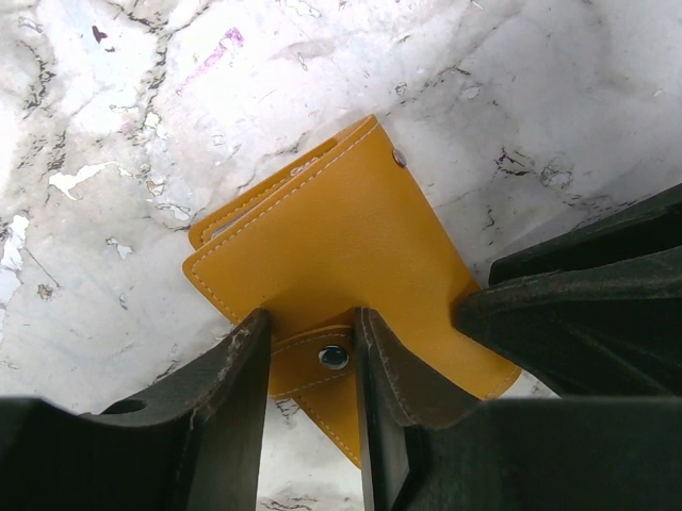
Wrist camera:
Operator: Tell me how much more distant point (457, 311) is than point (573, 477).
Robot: 12.2 centimeters.
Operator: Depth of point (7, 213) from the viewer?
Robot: 14.6 centimeters.
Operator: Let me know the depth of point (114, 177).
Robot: 14.7 centimeters.
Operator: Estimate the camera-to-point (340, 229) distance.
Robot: 14.9 centimeters.
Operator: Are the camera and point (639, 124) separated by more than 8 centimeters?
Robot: Yep.
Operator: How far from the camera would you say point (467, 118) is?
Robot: 15.3 centimeters.
